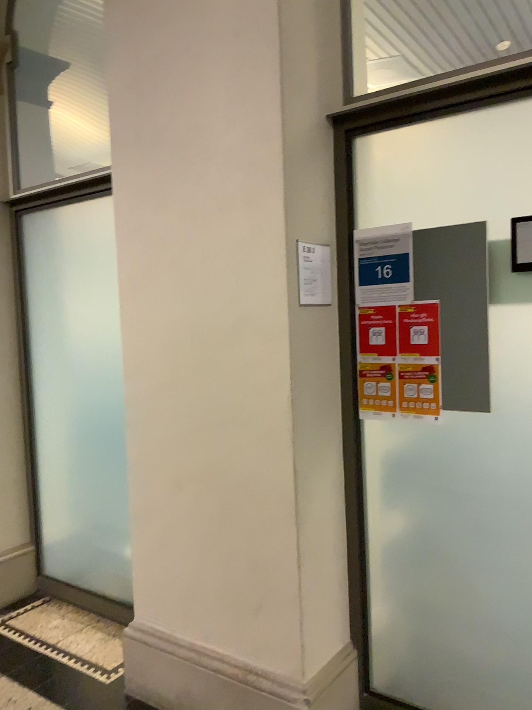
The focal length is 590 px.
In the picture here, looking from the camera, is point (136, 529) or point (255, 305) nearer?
point (255, 305)

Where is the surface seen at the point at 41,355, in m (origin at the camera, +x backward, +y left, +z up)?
(-3.32, 1.26, -0.04)

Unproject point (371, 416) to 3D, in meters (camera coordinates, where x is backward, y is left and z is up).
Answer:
(-2.12, -0.38, -0.25)

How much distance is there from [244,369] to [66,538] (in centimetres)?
192

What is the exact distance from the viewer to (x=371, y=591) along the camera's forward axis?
2.17 metres

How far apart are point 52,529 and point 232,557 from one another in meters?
1.73

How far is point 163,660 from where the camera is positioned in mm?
2301

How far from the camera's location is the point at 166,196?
217 cm

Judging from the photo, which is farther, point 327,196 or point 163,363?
point 163,363

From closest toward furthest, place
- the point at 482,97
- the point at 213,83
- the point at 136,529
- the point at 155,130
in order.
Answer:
the point at 482,97
the point at 213,83
the point at 155,130
the point at 136,529

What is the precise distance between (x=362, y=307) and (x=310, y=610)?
104cm

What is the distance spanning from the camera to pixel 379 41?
231 cm

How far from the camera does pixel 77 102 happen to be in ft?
11.3

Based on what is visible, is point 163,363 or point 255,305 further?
point 163,363

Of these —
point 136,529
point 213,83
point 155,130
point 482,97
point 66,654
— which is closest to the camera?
point 482,97

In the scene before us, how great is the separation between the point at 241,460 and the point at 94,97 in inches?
97.8

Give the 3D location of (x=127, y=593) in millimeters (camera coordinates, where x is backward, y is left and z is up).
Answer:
(-2906, 676, -1211)

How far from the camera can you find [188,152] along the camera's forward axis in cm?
210

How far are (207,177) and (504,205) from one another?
0.98 m

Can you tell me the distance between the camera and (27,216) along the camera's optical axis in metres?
3.26

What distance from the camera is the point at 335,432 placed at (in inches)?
80.1

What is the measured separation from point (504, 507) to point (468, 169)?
108cm

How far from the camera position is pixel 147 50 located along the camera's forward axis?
7.19 feet
